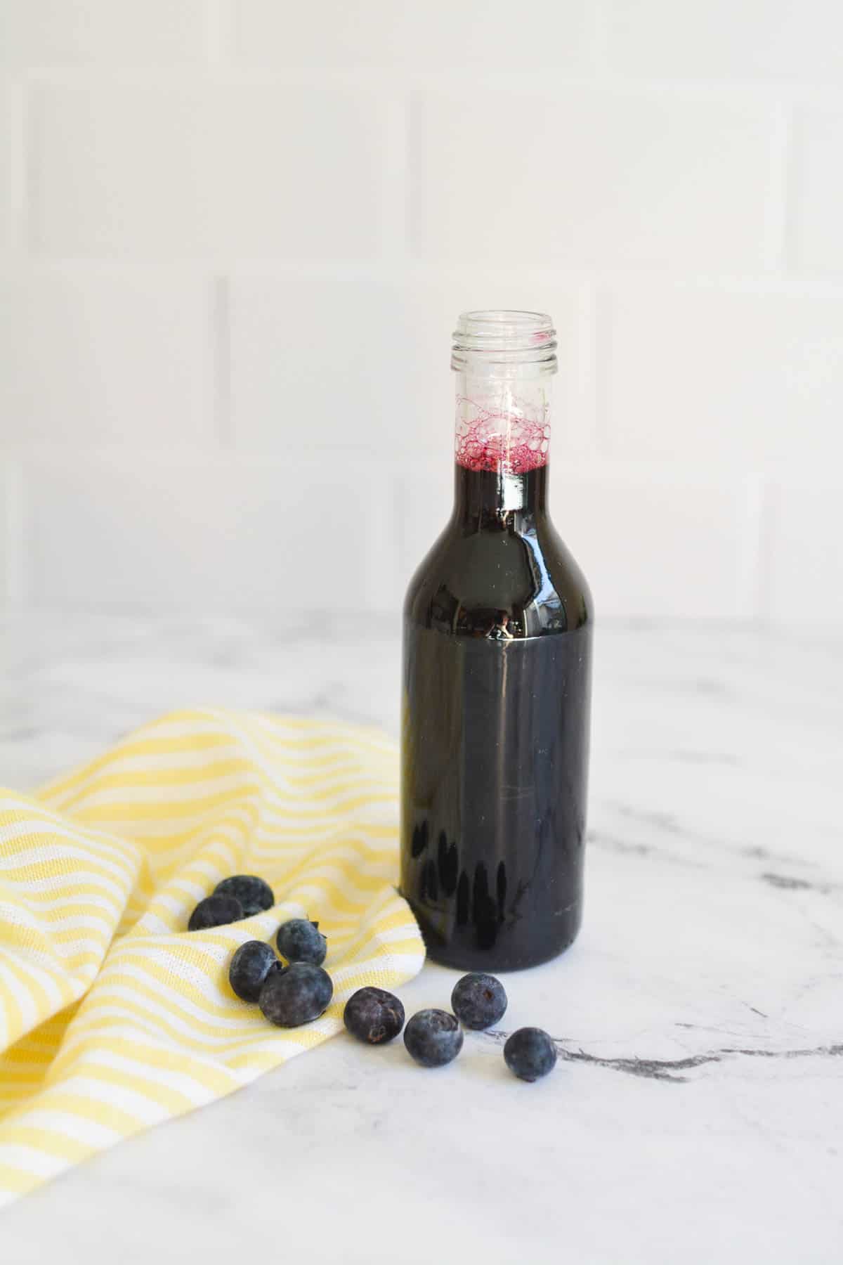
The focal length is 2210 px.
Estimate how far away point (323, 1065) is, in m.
0.57
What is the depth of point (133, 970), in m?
0.59
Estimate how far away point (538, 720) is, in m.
0.60
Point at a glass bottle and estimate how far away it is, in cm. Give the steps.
Position in the image: (497, 676)
Endpoints: (492, 969), (502, 311)
Size in pixels = sqrt((502 - 492)^2 + (969 - 311)^2) = 658 px
Actual size: about 17.8 cm
Distance from the camera = focal length * actual size / size in pixels = 2210 * 17.8 / 658 = 59.8 cm
